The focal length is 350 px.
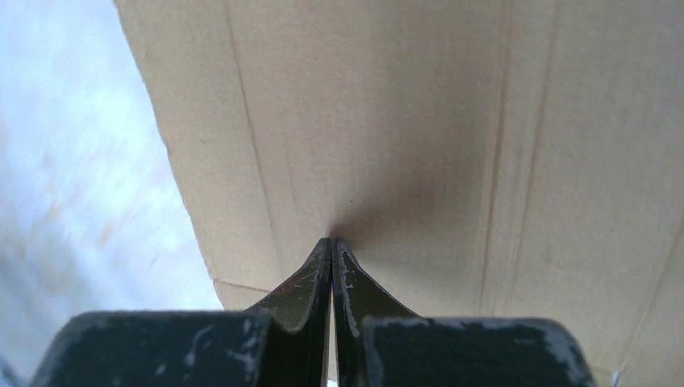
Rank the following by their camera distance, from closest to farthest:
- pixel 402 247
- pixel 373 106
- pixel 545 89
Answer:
1. pixel 545 89
2. pixel 373 106
3. pixel 402 247

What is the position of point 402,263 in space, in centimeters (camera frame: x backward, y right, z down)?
(-14.3, 2.4, 2.8)

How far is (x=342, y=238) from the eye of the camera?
14.0 centimetres

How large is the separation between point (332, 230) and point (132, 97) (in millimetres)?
114

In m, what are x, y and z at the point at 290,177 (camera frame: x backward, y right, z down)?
(-0.146, -0.022, -0.008)

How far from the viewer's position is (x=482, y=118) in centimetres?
10.6

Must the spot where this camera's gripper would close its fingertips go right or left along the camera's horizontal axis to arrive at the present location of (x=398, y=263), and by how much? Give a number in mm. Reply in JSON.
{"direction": "right", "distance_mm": 27}

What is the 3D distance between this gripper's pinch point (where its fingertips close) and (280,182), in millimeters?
35

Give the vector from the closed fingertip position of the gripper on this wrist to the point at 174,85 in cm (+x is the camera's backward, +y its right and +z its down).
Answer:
(0.0, -6.8, -6.8)

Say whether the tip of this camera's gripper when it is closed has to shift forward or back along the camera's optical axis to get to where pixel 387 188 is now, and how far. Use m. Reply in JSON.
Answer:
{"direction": "back", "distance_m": 0.019}

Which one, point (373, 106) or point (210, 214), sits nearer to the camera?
point (373, 106)

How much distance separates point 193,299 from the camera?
0.731 feet

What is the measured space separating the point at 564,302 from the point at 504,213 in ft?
0.132

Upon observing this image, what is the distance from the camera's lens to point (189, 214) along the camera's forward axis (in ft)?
0.607

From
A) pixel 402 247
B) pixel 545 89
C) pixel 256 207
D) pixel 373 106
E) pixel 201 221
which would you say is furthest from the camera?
pixel 201 221

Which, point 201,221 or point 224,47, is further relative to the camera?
point 201,221

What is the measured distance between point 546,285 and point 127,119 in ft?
0.650

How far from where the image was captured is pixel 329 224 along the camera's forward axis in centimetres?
14.9

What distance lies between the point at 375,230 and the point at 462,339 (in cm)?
10.9

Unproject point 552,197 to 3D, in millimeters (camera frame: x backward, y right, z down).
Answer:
(-108, 66, 0)

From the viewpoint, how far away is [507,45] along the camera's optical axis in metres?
0.095

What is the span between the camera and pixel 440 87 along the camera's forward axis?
0.351ft

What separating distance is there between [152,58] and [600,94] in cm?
16.3

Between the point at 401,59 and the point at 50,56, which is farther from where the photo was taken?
the point at 50,56

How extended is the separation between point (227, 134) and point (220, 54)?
3.2 cm

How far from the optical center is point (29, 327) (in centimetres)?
40.4

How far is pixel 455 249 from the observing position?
130mm
